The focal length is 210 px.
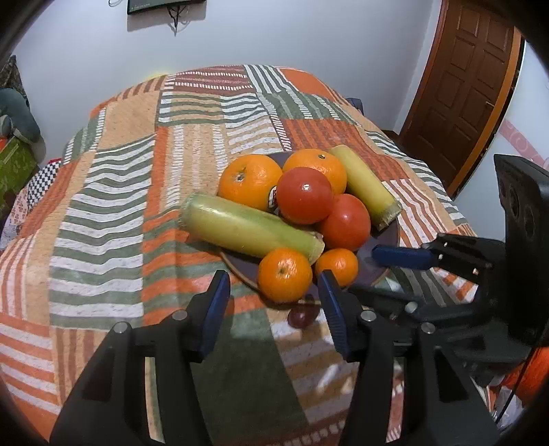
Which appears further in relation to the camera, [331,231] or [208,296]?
[331,231]

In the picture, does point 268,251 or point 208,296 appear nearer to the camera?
point 208,296

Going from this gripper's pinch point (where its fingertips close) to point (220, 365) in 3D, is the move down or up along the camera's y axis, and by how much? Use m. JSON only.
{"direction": "down", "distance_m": 0.069}

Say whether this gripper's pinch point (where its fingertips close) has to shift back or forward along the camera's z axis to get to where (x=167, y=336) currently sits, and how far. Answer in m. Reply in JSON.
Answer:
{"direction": "back", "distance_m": 0.068}

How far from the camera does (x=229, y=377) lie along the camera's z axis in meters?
0.117

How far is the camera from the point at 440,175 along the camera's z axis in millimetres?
1470

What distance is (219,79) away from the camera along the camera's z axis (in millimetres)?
402

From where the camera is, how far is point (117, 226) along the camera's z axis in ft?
0.624

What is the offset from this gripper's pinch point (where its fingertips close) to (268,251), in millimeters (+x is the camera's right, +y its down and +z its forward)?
(-5, -12, 27)

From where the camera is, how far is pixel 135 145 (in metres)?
0.269

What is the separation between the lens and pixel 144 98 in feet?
0.968

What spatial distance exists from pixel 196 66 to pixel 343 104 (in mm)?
898

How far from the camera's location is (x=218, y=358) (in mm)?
126

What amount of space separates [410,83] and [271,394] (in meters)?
2.355

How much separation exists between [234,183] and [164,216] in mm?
84

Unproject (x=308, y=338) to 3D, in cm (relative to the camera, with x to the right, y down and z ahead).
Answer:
(2.5, 9.0, 14.3)

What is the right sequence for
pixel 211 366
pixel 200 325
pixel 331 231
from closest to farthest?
1. pixel 200 325
2. pixel 211 366
3. pixel 331 231

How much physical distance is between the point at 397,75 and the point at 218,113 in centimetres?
189.3

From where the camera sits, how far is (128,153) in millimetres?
261

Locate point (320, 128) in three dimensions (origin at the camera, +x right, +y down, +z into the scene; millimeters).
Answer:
(81, -167, 350)

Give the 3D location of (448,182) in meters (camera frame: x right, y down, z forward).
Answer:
(1.554, -0.348, 1.400)

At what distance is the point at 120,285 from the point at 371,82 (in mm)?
1916

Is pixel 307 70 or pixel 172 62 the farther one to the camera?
pixel 307 70

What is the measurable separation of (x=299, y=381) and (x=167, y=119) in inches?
15.46

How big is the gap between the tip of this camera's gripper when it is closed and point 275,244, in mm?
31

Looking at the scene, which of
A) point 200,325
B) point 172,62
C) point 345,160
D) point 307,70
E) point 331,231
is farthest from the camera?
point 307,70

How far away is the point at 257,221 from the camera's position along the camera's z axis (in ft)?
0.513
